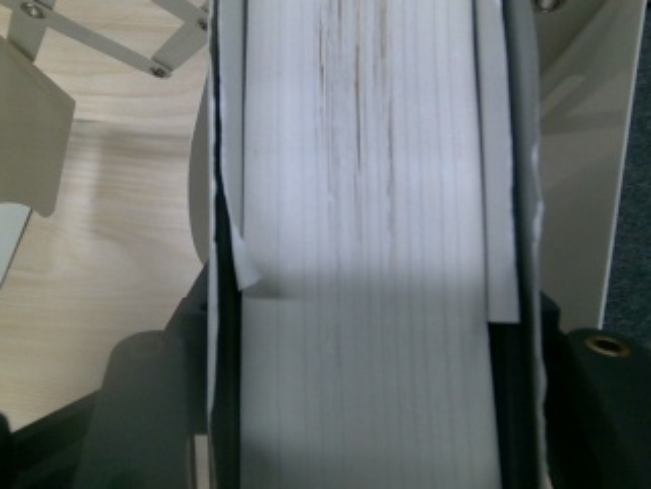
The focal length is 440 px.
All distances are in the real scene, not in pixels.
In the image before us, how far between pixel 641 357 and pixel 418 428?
1.43 inches

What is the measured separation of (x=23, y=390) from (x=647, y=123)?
114.8 cm

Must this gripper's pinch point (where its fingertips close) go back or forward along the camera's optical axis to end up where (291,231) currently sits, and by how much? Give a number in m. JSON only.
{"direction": "back", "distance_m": 0.033}

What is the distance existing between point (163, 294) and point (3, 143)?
11.5 cm

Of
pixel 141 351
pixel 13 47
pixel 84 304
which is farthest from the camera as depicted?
pixel 84 304

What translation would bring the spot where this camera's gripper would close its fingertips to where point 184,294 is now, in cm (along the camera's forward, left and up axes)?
(15.3, 9.1, -2.4)

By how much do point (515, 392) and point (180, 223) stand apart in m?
0.235

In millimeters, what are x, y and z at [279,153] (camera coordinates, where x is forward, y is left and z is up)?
(80, 8, 17)

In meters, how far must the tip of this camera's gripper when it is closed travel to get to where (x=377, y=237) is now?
0.035

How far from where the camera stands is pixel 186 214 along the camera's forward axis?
0.273m

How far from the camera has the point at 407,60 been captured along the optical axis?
0.082m

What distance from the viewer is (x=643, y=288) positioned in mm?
898

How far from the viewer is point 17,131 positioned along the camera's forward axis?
22.1 cm

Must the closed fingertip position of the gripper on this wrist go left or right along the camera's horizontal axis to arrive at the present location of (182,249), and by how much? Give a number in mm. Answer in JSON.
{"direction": "left", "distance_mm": 93}

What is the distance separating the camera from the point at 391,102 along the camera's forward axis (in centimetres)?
8.1

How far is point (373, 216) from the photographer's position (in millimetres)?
79

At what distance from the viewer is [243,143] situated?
81 mm

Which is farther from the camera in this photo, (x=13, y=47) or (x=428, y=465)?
(x=13, y=47)

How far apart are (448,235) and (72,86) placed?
0.304 metres

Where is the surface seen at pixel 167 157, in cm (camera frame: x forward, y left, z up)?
(28.0, 10.1, 5.6)

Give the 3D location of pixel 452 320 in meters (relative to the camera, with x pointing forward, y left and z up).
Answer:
(0.077, -0.022, -0.013)

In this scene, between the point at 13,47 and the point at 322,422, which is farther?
the point at 13,47

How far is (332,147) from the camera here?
0.080 m

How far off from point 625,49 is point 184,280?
0.770ft

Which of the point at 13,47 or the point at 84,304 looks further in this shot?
the point at 84,304

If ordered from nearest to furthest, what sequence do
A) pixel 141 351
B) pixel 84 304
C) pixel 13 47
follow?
pixel 141 351 → pixel 13 47 → pixel 84 304

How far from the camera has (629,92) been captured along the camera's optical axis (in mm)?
109
